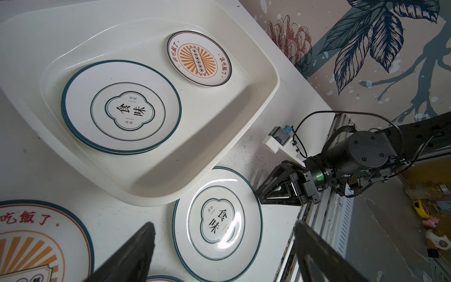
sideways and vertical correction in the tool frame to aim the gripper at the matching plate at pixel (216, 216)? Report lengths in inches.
0.5 to the left, 7.0 down
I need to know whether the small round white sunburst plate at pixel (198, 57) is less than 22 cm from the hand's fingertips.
No.
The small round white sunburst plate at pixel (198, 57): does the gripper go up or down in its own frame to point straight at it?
up
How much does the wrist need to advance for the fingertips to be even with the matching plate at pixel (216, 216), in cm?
14.9
